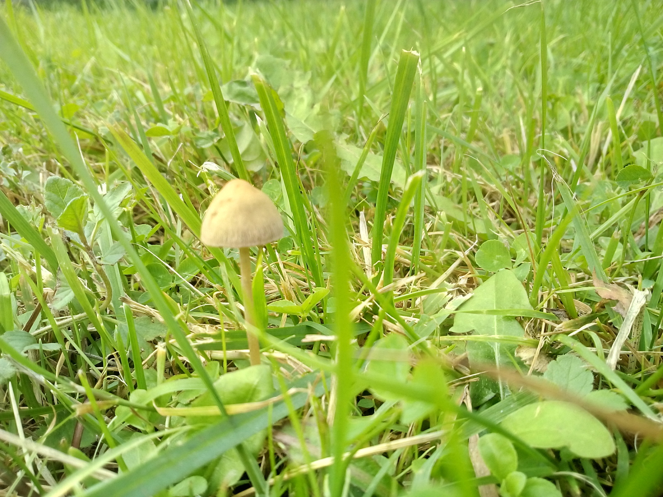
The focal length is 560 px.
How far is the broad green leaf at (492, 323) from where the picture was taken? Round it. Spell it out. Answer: fifteen centimetres
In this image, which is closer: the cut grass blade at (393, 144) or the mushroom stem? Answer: the mushroom stem
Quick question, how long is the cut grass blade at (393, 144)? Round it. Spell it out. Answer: six centimetres
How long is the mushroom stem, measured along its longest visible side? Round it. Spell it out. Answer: three centimetres
